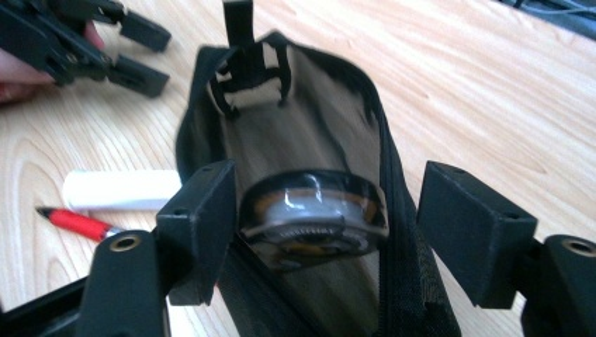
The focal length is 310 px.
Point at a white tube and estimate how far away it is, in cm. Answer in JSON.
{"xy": [96, 190], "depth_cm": 18.2}
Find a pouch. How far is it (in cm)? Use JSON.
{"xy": [329, 274], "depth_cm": 16.4}
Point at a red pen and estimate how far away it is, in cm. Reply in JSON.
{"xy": [65, 219], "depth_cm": 18.3}
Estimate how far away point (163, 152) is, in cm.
22.4
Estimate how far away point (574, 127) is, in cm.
23.2
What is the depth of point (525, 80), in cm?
26.5
